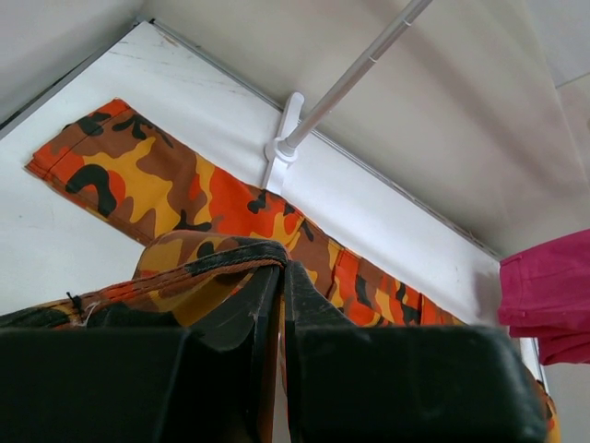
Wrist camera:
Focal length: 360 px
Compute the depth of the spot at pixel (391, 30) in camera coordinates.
Maybe 18.5 inches.
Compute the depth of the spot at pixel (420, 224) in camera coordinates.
Maybe 33.6 inches.
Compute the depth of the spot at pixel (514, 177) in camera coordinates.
Maybe 33.1 inches.
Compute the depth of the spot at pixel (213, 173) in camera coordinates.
Maybe 22.4 inches.
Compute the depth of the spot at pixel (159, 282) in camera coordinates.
Maybe 5.6 inches.
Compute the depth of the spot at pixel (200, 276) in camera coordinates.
Maybe 5.6 inches.
